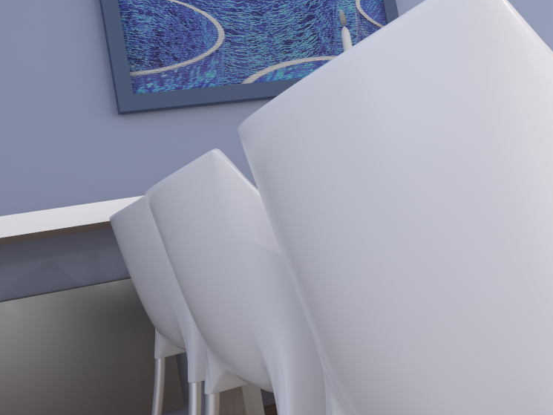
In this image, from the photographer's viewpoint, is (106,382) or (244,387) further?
(106,382)

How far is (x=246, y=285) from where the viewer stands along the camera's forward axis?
0.95m

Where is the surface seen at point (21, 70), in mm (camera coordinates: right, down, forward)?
(-933, -502, 2361)

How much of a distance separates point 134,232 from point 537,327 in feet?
3.97

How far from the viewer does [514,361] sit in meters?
0.43

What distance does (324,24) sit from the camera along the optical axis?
8.99 feet

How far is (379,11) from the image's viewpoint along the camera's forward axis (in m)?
2.84

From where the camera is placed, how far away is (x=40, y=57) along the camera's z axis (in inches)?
94.1

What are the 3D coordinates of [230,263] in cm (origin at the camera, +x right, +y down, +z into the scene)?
(-7, 8, 96)

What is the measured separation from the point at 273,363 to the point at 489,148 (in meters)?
0.61

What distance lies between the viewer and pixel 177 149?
254cm

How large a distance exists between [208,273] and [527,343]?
0.64m

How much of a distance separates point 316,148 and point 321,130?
0.05 ft

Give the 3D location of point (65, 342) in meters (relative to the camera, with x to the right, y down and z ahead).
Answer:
(-0.73, 0.47, 2.25)

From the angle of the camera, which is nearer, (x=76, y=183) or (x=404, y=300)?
(x=404, y=300)

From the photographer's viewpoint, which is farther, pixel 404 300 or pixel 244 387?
pixel 244 387

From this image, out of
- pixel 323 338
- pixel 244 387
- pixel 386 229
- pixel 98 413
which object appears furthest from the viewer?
pixel 98 413

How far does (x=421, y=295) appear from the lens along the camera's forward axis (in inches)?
18.5

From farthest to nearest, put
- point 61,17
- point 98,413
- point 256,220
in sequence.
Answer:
point 61,17, point 98,413, point 256,220

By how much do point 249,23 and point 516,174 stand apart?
7.70ft

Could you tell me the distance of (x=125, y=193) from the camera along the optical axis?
2455 millimetres

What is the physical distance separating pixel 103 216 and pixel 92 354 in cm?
59

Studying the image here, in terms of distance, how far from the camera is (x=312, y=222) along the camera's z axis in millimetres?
543
